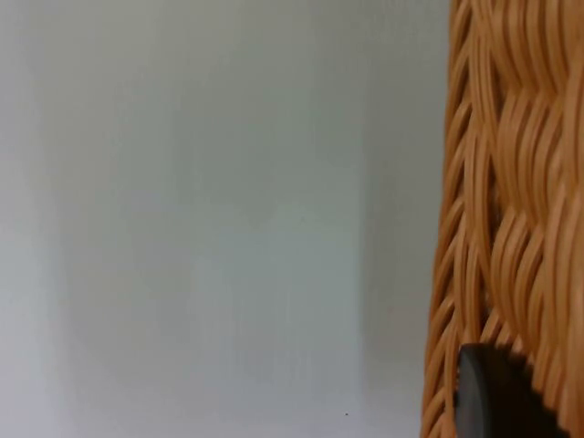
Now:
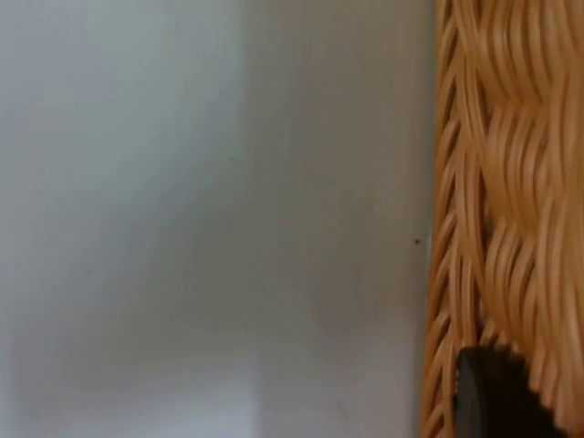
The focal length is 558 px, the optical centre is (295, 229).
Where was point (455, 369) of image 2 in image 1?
on the gripper
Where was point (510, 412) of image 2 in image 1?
on the gripper
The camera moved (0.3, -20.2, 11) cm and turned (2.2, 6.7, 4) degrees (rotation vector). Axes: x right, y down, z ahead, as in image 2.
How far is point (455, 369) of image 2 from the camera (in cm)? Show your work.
Same point in image 1: it moves with the camera, so can't triangulate
Estimated depth ≈ 13.6 cm
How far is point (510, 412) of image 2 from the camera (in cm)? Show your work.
Same point in image 1: it moves with the camera, so can't triangulate
Estimated depth ≈ 11.3 cm
